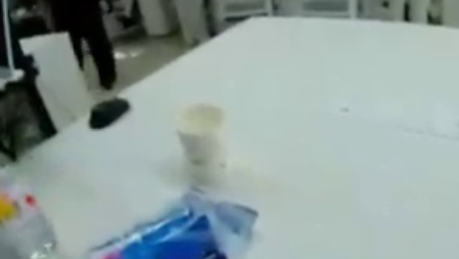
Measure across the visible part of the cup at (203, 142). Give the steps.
Actual size: about 4.9 cm
Endpoints: (183, 144), (223, 142)
Apparent size = sqrt((223 - 183)^2 + (144 - 142)^2) = 40 px
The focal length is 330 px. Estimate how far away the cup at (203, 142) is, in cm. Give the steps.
Depth = focal length * actual size / apparent size = 330 * 4.9 / 40 = 40.4 cm
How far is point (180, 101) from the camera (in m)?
0.666
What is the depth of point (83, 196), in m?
0.457
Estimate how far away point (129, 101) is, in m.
0.729
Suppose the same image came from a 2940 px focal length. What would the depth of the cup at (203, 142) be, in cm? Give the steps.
Depth = focal length * actual size / apparent size = 2940 * 4.9 / 40 = 360.2 cm
